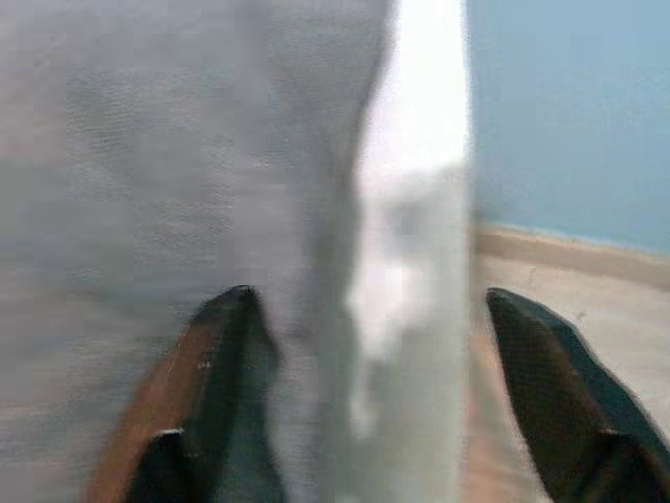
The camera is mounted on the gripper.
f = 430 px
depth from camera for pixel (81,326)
9.2 centimetres.
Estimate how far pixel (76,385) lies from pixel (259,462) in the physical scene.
4.3 centimetres.
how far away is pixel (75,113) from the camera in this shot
9.7 centimetres.
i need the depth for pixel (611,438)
6.6 centimetres.
